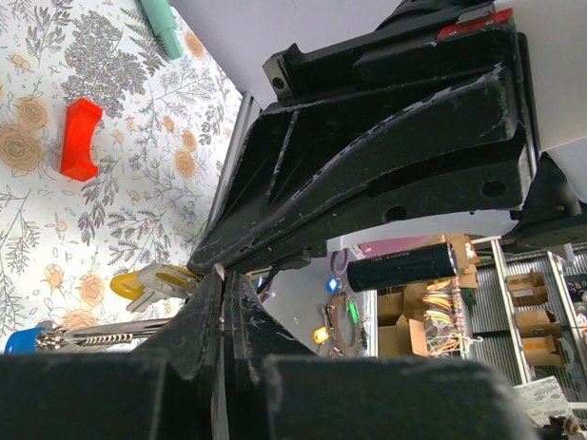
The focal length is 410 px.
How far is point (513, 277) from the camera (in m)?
3.60
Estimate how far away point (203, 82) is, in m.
0.62
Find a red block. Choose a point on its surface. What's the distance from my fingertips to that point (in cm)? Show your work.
Where the fingertips would meet: pixel (228, 284), depth ≈ 14.9 cm
Red block: pixel (85, 113), depth ≈ 40.1 cm
Ahead = object depth − fingertip depth = 40.1 − 14.9 = 25.2 cm
Right of the fingertips ≈ -14.4 cm
Down from the fingertips ≈ -13.6 cm
Straight-line distance = √(ahead² + right² + down²) = √(25.2² + (-14.4)² + (-13.6)²) = 32.1 cm
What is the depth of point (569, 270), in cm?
335.7
